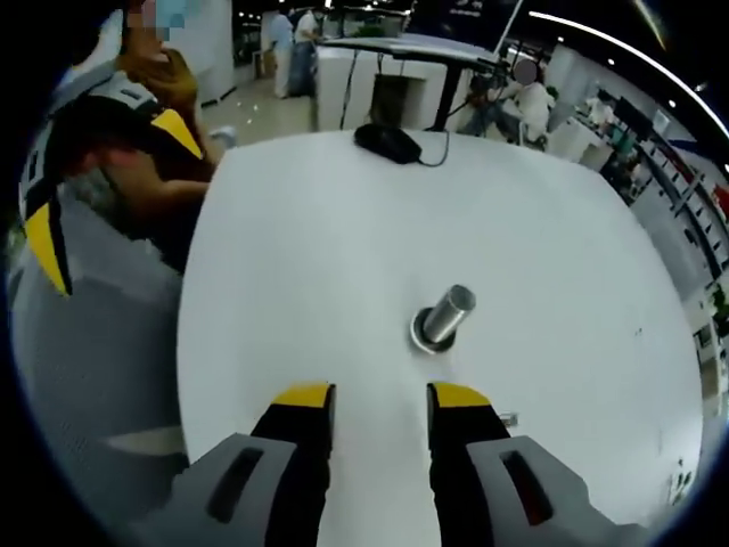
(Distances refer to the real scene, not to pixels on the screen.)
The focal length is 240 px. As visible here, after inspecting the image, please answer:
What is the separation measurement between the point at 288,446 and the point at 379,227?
0.720 ft

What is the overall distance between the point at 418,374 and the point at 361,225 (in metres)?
0.155

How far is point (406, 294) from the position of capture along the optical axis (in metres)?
0.207

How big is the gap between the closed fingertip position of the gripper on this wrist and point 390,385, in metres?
0.043

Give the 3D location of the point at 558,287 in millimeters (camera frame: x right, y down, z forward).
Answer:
(223, 11, 228)

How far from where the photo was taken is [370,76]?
54.55 inches

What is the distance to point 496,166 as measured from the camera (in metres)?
0.362

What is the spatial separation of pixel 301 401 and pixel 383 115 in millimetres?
2470

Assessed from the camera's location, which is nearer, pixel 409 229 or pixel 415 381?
pixel 415 381

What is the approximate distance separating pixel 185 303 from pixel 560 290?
410 millimetres

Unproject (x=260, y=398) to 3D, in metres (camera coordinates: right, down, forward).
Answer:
(-0.084, 0.089, 0.149)

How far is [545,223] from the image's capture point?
0.957 feet

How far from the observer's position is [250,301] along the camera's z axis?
0.190m

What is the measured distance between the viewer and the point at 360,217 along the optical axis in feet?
0.829

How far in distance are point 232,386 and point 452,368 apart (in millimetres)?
173

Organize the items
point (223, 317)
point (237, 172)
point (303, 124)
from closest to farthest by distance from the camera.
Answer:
1. point (223, 317)
2. point (237, 172)
3. point (303, 124)

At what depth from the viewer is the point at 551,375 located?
0.561 feet

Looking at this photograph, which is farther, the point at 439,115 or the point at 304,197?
the point at 439,115

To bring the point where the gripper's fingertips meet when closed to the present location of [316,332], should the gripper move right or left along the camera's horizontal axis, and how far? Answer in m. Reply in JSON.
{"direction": "left", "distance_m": 0.049}

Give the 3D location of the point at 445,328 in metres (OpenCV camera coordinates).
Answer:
(0.048, 0.033, 0.153)

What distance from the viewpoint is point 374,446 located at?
0.139 meters

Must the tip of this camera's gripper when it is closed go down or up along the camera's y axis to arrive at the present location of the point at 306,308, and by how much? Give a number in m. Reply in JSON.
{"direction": "up", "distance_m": 0.037}

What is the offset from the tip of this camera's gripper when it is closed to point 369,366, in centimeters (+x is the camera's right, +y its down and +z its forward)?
(-0.7, 0.3, 4.6)

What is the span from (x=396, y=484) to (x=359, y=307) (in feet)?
0.476

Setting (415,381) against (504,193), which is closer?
(415,381)

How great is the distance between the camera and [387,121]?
1.994 m

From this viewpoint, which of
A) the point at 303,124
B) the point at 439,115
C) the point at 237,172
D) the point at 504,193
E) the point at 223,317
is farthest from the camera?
the point at 303,124
